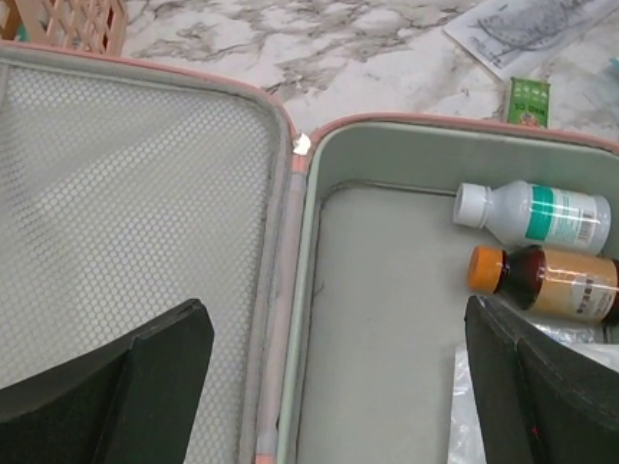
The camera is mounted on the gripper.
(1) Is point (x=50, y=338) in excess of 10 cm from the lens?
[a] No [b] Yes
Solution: [b] Yes
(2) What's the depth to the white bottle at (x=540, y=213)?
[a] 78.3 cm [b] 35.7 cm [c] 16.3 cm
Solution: [b] 35.7 cm
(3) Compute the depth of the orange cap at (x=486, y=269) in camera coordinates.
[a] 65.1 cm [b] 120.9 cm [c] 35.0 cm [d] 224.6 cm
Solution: [c] 35.0 cm
